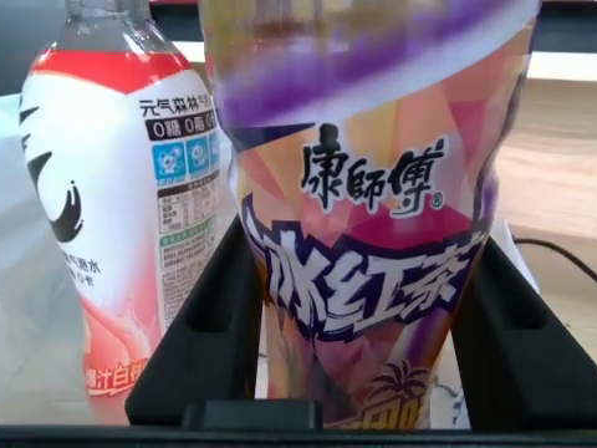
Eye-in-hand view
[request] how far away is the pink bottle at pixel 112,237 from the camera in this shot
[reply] approx. 145mm
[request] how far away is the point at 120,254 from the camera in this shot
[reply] approx. 149mm
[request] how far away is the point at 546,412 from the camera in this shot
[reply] approx. 62mm
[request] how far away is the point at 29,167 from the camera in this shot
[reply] approx. 145mm
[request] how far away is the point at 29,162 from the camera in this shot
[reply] approx. 143mm
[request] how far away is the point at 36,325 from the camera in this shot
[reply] approx. 208mm
